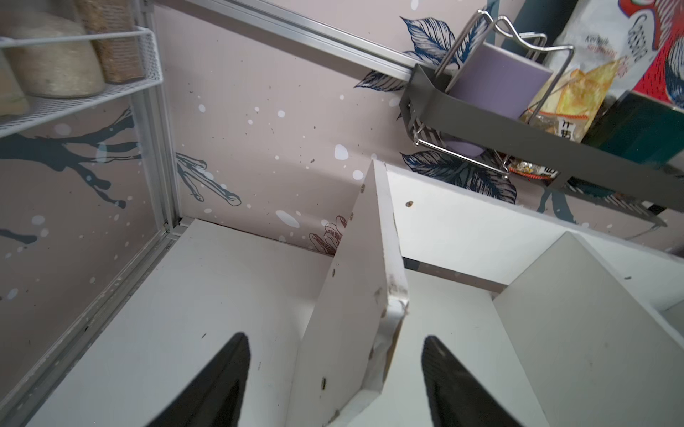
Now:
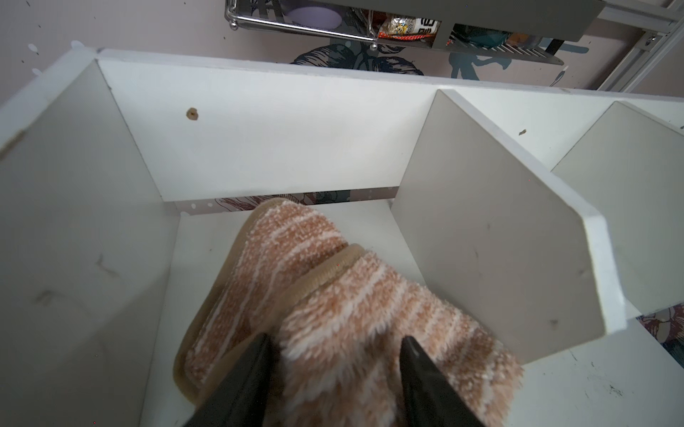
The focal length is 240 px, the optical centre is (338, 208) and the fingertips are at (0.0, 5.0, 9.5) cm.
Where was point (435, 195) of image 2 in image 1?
[549, 304]
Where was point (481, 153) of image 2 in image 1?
[601, 289]
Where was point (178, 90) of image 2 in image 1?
[410, 191]
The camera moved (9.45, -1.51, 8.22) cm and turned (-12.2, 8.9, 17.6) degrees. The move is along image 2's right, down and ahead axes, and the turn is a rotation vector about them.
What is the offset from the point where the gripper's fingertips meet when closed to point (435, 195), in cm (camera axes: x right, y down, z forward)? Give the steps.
Match in image 1: (549, 304)
Lens distortion: small
With the camera's turn undone = (549, 304) rotated by (12.2, -8.9, -17.6) degrees = (494, 190)
Disparity in x = 494 - 435 = 59 px
Pixels from centre = 494 - 338 = 156 px
Depth = (focal length × move right - pixels from centre × move ahead) / disparity = (240 × 9.45 - 156 × 8.22) / 59 = (2268 - 1282.32) / 59 = 985.68 / 59 = 16.7 cm
Right of the camera = (x - centre x) × depth / focal length = (435 - 338) × 16.7 / 240 = 6.7 cm
Down from the camera = (y - centre y) × depth / focal length = (195 - 208) × 16.7 / 240 = -0.9 cm
Offset = (right, down, depth) - fingertips = (6.7, -0.9, 16.7) - (0.0, 5.0, 9.5) = (6.7, -5.9, 7.2) cm
Between the fingers? no
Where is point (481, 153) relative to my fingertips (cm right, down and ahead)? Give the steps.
Match in image 1: (601, 289)
Lens distortion: small
With the camera's turn undone = (601, 289) rotated by (12.2, -8.9, -17.6) degrees = (531, 164)
Disparity in x = 531 - 481 = 50 px
Pixels from centre = 531 - 338 = 193 px
Depth = (focal length × move right - pixels from centre × move ahead) / disparity = (240 × 9.45 - 193 × 8.22) / 50 = (2268 - 1586.46) / 50 = 681.54 / 50 = 13.6 cm
Right of the camera ≈ 8.1 cm
Down from the camera ≈ -2.9 cm
Offset = (right, down, depth) - fingertips = (8.1, -2.9, 13.6) - (0.0, 5.0, 9.5) = (8.1, -7.9, 4.1) cm
Between the fingers? no
